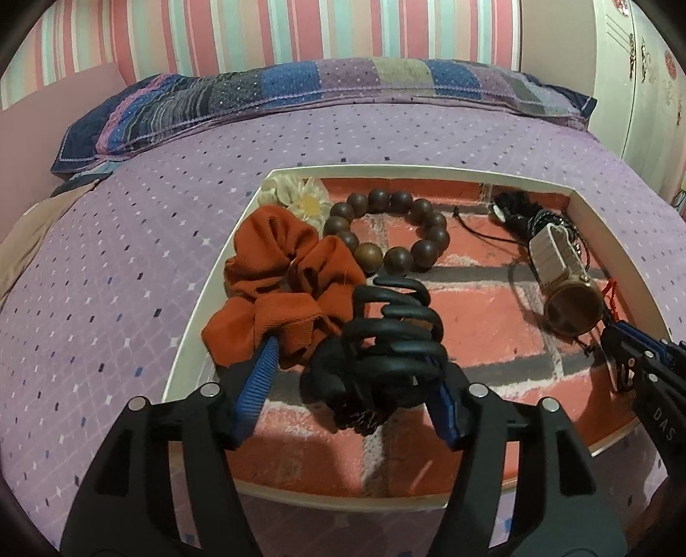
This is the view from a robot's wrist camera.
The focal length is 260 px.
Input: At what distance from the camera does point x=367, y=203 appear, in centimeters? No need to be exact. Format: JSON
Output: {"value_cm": 22}
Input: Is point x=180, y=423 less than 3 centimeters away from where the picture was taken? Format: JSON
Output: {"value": false}
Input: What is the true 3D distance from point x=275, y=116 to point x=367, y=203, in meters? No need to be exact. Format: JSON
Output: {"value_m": 0.54}
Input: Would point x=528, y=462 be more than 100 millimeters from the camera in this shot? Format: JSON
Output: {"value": false}
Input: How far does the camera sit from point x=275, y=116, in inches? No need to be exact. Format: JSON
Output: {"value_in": 23}
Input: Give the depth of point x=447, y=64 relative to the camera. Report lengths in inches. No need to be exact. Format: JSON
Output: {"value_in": 24}
